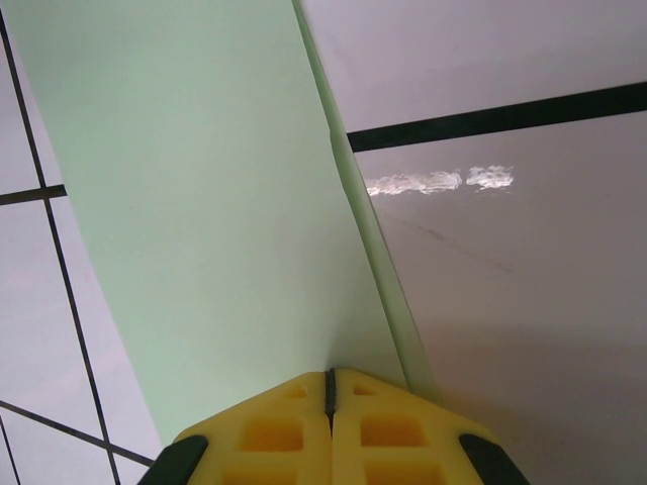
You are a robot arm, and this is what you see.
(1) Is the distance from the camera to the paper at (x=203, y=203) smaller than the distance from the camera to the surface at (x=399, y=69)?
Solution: No
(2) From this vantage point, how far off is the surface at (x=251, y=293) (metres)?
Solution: I'd estimate 0.101 m.
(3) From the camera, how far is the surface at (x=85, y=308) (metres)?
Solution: 0.143 m or so.
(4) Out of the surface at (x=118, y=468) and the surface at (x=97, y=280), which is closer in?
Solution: Should be the surface at (x=97, y=280).
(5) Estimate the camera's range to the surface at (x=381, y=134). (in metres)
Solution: Its depth is about 0.076 m.
